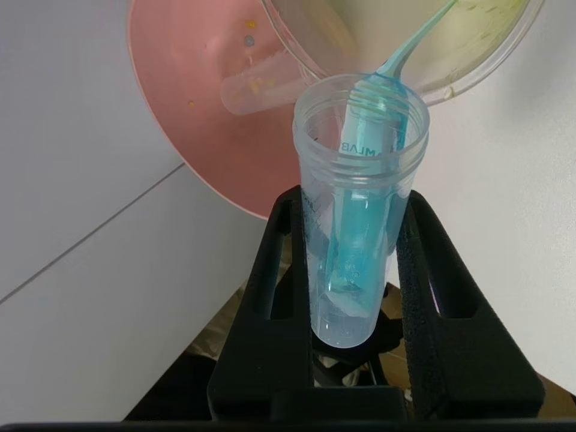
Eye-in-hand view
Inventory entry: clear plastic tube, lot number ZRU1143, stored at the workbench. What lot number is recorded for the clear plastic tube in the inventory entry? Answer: The recorded lot number is ZRU1143.
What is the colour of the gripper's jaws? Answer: The gripper's jaws are black.
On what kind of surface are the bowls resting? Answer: The bowls are resting on a plain white surface.
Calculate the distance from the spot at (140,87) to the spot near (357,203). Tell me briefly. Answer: About 7.8 inches.
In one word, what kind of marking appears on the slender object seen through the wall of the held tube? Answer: Lettering
